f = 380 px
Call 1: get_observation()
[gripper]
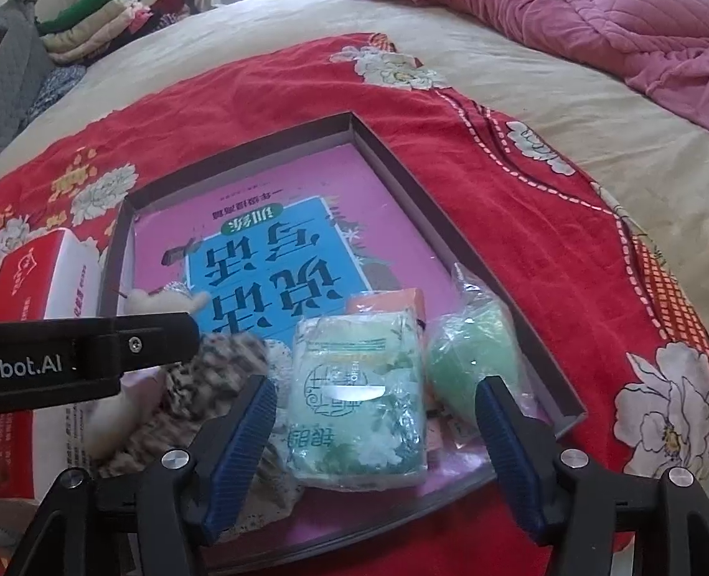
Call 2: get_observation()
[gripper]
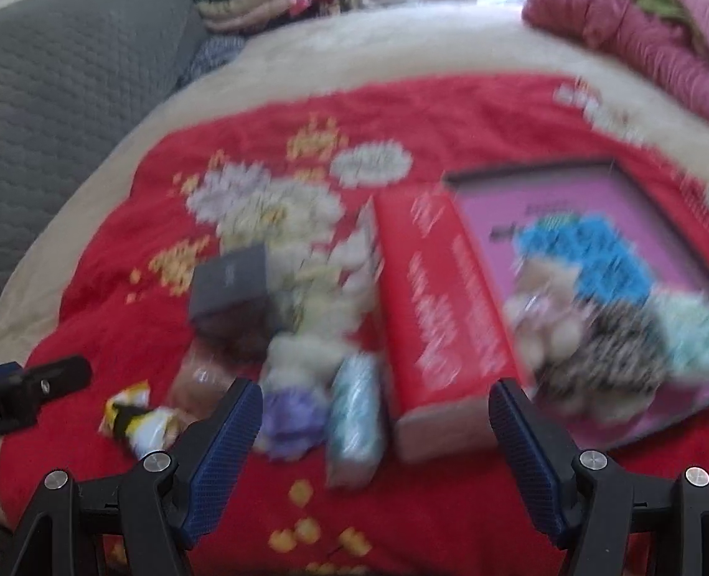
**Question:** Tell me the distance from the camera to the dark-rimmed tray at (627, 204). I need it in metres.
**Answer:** Approx. 0.343 m.

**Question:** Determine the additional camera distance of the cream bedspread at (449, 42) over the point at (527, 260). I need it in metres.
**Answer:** Approx. 0.601 m.

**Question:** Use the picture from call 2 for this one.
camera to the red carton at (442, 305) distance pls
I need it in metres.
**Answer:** Approx. 0.216 m.

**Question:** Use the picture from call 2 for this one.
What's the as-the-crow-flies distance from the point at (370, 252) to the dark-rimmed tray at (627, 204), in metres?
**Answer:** Approx. 0.306 m.

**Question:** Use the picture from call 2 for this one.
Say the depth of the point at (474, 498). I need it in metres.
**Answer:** Approx. 0.210 m.

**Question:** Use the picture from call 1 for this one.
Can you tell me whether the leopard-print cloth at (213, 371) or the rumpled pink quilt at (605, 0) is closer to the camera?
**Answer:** The leopard-print cloth.

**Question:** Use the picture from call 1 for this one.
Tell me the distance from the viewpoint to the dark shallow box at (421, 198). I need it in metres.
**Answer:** Approx. 0.239 m.

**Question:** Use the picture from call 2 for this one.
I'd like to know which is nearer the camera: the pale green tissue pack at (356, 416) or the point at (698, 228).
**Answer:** The pale green tissue pack at (356, 416).

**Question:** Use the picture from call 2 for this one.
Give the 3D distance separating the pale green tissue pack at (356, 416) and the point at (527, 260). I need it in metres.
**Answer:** Approx. 0.171 m.

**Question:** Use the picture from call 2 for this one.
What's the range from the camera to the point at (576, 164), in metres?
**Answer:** Approx. 0.373 m.

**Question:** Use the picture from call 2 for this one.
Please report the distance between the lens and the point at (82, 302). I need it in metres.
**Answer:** Approx. 0.425 m.

